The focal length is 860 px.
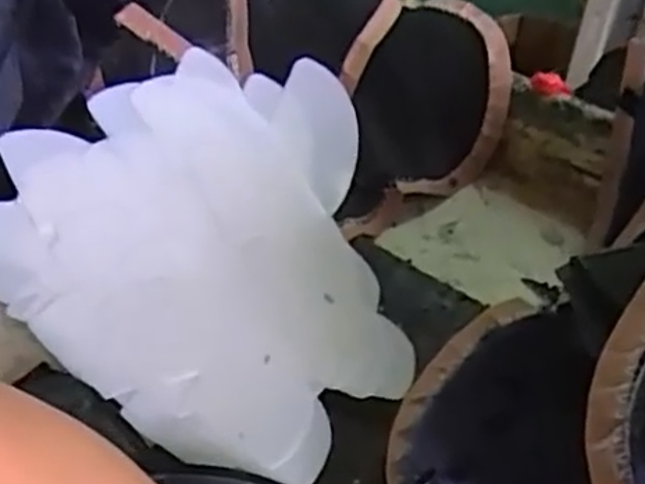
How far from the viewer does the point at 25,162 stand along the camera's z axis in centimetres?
56.5

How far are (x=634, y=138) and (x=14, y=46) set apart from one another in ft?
1.41

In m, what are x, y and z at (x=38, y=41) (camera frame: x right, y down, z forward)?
(-0.193, -0.136, 0.596)

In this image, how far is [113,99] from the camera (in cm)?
59.8

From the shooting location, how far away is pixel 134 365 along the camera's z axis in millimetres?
484

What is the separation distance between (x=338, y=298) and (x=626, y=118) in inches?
9.98

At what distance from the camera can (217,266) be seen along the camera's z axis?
1.783 ft

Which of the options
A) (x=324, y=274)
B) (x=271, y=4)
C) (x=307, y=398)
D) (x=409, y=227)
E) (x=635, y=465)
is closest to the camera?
(x=635, y=465)

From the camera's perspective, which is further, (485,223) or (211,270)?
(485,223)

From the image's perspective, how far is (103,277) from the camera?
0.53m

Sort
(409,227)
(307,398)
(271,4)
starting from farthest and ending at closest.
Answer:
(271,4) → (409,227) → (307,398)

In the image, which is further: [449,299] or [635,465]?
[449,299]

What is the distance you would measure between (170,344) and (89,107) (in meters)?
0.19

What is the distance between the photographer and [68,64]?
23.64 inches

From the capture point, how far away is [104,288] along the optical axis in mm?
526

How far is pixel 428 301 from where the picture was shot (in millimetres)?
550

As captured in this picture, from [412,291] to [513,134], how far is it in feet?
0.64

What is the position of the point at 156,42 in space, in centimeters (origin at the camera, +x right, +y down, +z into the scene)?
(-11.1, -13.4, 58.6)

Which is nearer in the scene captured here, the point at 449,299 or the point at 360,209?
the point at 449,299

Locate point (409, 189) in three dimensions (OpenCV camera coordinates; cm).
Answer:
(6.6, -3.9, 65.3)

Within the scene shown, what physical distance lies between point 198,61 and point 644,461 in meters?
0.41

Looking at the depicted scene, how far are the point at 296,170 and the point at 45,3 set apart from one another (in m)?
0.20

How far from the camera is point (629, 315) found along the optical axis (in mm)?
366
